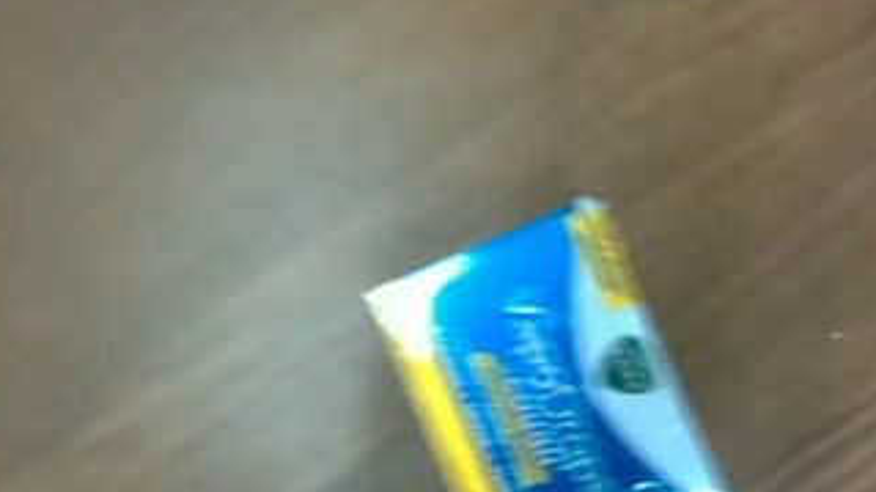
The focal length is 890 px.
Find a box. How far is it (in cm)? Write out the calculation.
Location: (523, 339)
Opposite edges: (434, 448), (663, 349)
Apparent size = sqrt((663 - 434)**2 + (448 - 349)**2) = 249 px
Actual size ~ 8.3 cm
Depth = focal length * actual size / apparent size = 890 * 8.3 / 249 = 29.7 cm
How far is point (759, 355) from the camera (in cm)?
32.2
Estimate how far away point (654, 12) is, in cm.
32.3
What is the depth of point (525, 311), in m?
0.297
